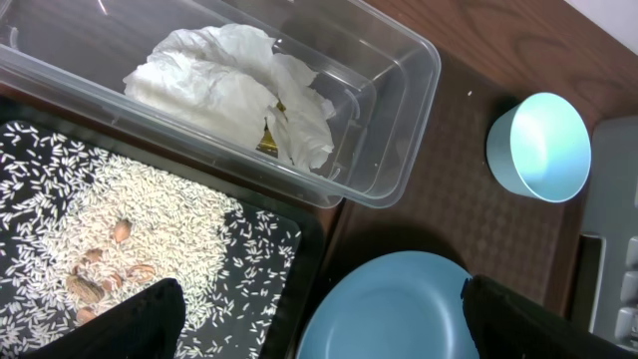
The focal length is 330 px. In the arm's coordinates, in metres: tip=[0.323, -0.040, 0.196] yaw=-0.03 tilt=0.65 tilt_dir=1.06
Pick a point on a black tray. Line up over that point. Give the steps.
Black tray: at (294, 234)
Where the gripper would land: (243, 241)
Offset right in the image ≈ 0.046 m
Offset up in the image ≈ 0.004 m
Image right, in the arm's axes = (cos(yaw), sin(yaw)) = (cos(-0.03), sin(-0.03)) = (1.000, -0.030)
Image up, in the arm's axes = (-sin(yaw), cos(yaw)) = (0.030, 1.000)
Move = offset right × image right + offset up × image up = 0.046 × (1.000, -0.030) + 0.004 × (0.030, 1.000) = (0.046, 0.003) m
Goal = tip + move = (0.323, -0.040) + (0.046, 0.003) = (0.369, -0.037) m
Distance to move = √(0.046² + 0.003²) = 0.046 m
Lined up before moving (within 0.02 m)? 0.046 ≥ 0.02, so no
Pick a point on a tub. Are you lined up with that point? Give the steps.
Tub: at (400, 110)
Where the gripper would land: (243, 241)
Offset right in the image ≈ 0.117 m
Offset up in the image ≈ 0.111 m
Image right, in the arm's axes = (cos(yaw), sin(yaw)) = (cos(-0.03), sin(-0.03)) = (1.000, -0.030)
Image up, in the arm's axes = (-sin(yaw), cos(yaw)) = (0.030, 1.000)
Move = offset right × image right + offset up × image up = 0.117 × (1.000, -0.030) + 0.111 × (0.030, 1.000) = (0.120, 0.107) m
Goal = tip + move = (0.323, -0.040) + (0.120, 0.107) = (0.443, 0.067) m
Distance to move = √(0.120² + 0.107²) = 0.161 m
Lined up (within 0.02 m)? 0.161 ≥ 0.02, so no
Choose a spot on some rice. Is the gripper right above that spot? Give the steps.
Rice: at (150, 219)
Where the gripper would land: (243, 241)
Offset right in the image ≈ -0.076 m
Offset up in the image ≈ 0.018 m
Image right, in the arm's axes = (cos(yaw), sin(yaw)) = (cos(-0.03), sin(-0.03)) = (1.000, -0.030)
Image up, in the arm's axes = (-sin(yaw), cos(yaw)) = (0.030, 1.000)
Move = offset right × image right + offset up × image up = -0.076 × (1.000, -0.030) + 0.018 × (0.030, 1.000) = (-0.075, 0.020) m
Goal = tip + move = (0.323, -0.040) + (-0.075, 0.020) = (0.248, -0.020) m
Distance to move = √((-0.075)² + 0.020²) = 0.078 m
Lined up (within 0.02 m)? 0.078 ≥ 0.02, so no
